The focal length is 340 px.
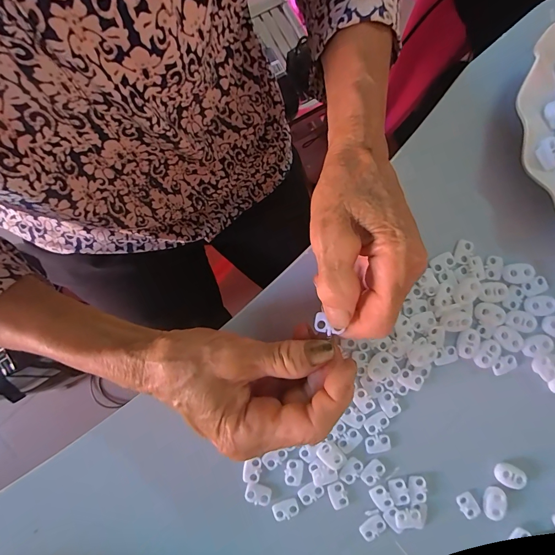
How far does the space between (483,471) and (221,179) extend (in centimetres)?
34.4

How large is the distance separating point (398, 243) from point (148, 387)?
16.1 centimetres

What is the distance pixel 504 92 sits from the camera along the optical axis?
25.1 centimetres

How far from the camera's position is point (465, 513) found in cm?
24.7

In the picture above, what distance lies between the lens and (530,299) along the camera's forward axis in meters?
0.252

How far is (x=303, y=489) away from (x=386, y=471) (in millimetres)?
62

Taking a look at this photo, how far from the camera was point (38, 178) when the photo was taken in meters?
0.222

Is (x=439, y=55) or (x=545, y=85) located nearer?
(x=545, y=85)

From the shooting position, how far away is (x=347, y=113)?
210 mm

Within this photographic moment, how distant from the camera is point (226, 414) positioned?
0.609ft

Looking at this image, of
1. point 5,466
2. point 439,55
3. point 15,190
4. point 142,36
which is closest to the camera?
point 142,36

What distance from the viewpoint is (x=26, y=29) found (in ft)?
0.509

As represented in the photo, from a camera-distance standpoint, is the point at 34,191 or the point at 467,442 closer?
the point at 34,191

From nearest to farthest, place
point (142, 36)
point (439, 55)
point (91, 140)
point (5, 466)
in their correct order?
point (142, 36)
point (91, 140)
point (439, 55)
point (5, 466)

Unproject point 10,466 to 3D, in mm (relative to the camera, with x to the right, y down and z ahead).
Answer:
(-695, 493, 883)

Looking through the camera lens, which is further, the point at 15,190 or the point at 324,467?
the point at 324,467

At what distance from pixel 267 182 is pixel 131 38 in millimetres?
248

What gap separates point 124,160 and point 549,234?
32.7 cm

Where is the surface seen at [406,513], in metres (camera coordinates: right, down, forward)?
(0.093, 0.170, 0.243)

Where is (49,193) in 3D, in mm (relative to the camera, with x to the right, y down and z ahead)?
(-158, -58, 235)

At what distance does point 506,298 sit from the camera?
10.03 inches

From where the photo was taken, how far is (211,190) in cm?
36.3

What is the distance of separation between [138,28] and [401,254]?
0.186 metres
